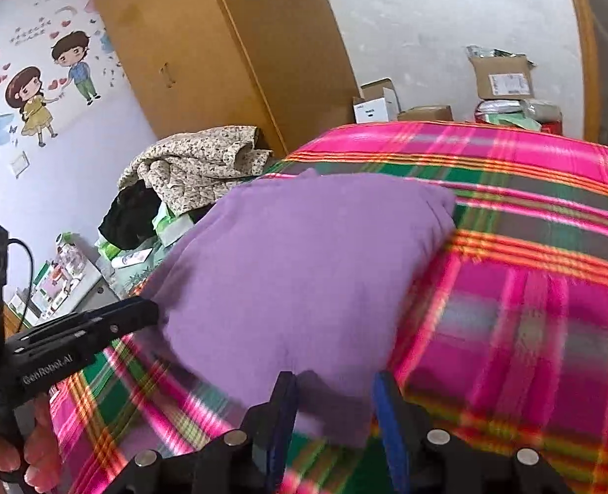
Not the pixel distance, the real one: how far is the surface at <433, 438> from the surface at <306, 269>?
11.3 centimetres

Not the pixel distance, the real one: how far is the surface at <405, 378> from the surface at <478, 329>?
5.0 centimetres

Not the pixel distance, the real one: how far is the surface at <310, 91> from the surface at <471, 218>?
99.2 centimetres

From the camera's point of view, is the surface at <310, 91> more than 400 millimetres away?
yes

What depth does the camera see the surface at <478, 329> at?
14.0 centimetres

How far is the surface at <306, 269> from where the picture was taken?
16.4 centimetres

